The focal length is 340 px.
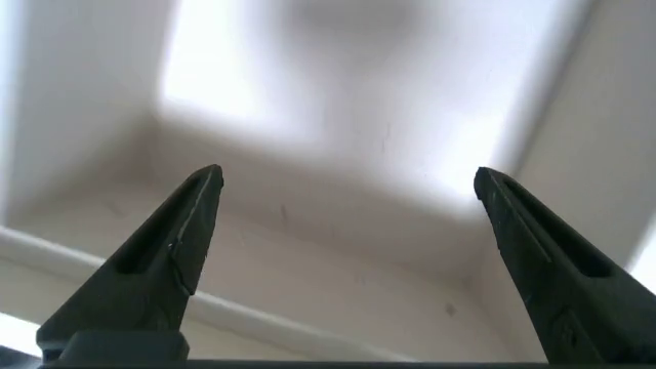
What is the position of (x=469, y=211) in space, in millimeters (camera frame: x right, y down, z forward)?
(132, 26, 307)

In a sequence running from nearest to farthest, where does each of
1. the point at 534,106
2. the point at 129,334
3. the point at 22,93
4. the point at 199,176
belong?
the point at 129,334 → the point at 199,176 → the point at 22,93 → the point at 534,106

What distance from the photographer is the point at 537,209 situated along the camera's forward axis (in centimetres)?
9.4

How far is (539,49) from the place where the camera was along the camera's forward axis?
27.1cm

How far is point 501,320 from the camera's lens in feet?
0.795

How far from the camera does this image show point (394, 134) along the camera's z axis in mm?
303

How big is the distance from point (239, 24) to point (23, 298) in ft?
0.794

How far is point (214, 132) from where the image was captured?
1.011 feet

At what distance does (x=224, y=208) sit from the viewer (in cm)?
31.3

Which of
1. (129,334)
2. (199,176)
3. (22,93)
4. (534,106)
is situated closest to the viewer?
(129,334)

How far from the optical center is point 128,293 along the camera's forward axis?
2.69 inches

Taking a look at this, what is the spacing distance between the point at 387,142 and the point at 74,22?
0.238 meters

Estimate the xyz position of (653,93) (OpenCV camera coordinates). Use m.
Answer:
(0.171, -0.047, 0.174)

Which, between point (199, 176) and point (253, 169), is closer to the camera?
point (199, 176)

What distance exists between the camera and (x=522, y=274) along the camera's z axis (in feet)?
0.306

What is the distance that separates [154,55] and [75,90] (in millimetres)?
86

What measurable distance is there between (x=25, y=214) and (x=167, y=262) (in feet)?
0.620

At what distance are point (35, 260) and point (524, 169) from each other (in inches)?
13.03

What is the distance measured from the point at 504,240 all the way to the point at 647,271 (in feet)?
0.372

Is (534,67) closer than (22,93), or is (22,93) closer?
(22,93)

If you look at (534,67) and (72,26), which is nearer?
(72,26)

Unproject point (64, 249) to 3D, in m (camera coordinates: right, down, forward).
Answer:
(-0.148, 0.037, 0.188)

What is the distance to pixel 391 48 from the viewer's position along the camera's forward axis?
0.283m
